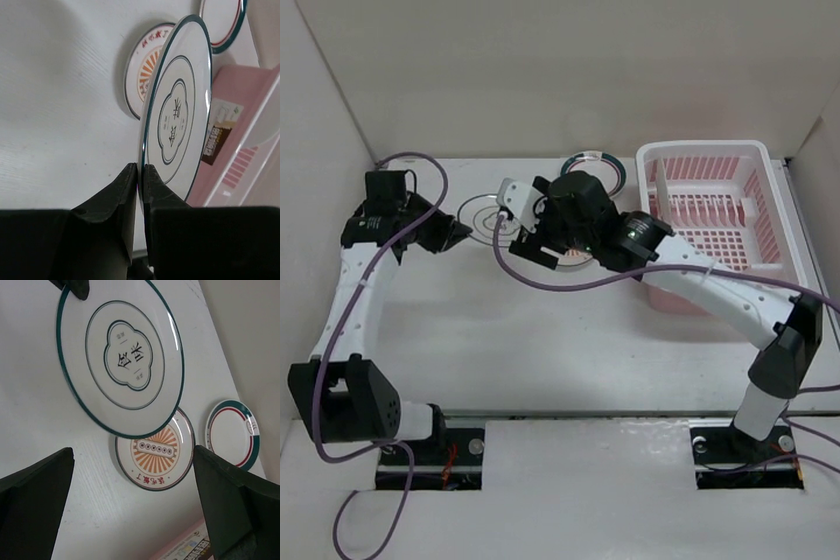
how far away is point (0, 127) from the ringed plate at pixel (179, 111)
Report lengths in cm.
21.9 cm
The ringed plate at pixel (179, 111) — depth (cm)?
20.2 cm
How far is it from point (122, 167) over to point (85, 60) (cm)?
22.8 cm
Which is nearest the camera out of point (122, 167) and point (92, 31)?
Point (92, 31)
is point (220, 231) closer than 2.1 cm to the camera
No
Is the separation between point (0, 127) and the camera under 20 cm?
No
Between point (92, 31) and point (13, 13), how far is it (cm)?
9.5 cm
